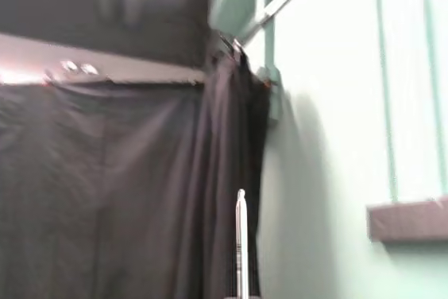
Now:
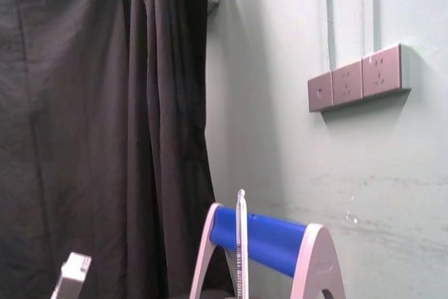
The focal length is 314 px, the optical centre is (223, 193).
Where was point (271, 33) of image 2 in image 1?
[328, 155]
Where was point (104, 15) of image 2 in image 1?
[175, 129]
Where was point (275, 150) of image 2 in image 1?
[330, 270]
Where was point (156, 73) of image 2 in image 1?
[216, 185]
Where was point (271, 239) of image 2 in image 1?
out of view
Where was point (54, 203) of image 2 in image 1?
[103, 297]
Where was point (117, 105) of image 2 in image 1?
[176, 208]
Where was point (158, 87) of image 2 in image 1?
[216, 197]
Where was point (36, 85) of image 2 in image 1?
[108, 185]
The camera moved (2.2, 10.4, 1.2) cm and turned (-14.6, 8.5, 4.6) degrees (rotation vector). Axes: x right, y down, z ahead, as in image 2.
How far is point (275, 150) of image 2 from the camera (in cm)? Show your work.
Same point in image 1: (330, 270)
Lens distortion: small
Corrected for the turn = (330, 270) rotated by (14.6, -8.5, -4.6) degrees = (280, 181)
Disparity in y = 181 - 150 = 31 px
Pixels from centre = 181 - 193 = -12 px
Depth = (focal length * move down - pixels from centre * move ahead) / disparity = (314 * 10.4 - (-12) * 1.2) / 31 = (3265.6 - (-14.4)) / 31 = 3280 / 31 = 105.8 cm
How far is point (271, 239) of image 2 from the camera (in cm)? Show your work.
Same point in image 1: out of view, so can't triangulate
Depth: about 45.6 cm
